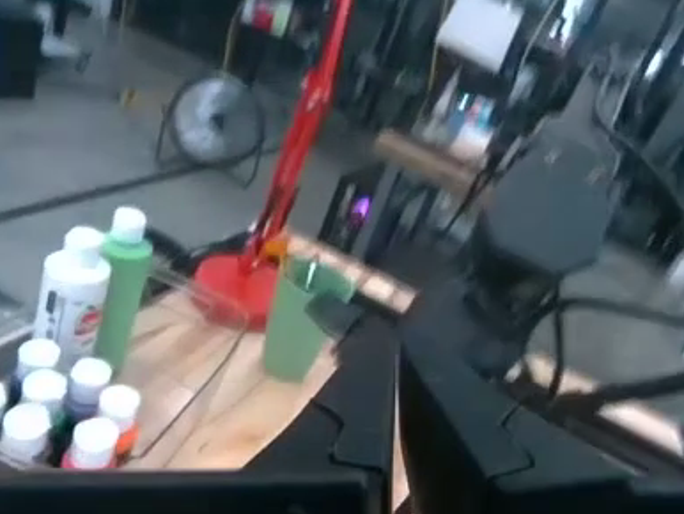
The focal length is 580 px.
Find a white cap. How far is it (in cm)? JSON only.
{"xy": [96, 433], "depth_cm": 36.4}
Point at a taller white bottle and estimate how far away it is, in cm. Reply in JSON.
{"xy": [77, 268], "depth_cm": 45.1}
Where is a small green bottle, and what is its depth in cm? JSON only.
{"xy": [128, 250], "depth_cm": 50.6}
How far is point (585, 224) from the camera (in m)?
0.293
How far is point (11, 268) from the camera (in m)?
2.027
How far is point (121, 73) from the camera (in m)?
4.513
